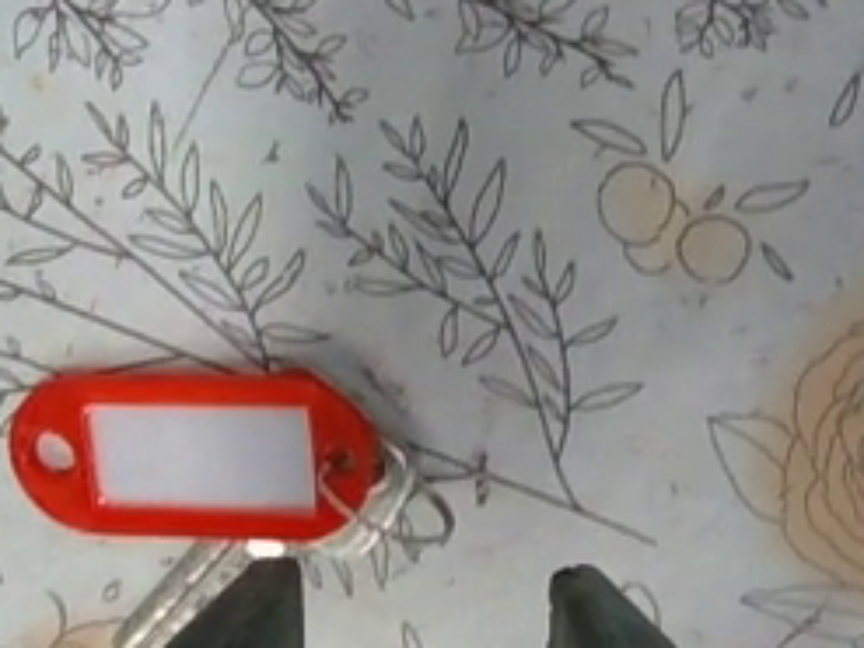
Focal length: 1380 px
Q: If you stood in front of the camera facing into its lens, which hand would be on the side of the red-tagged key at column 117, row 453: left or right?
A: right
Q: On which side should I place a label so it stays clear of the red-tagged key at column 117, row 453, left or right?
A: right
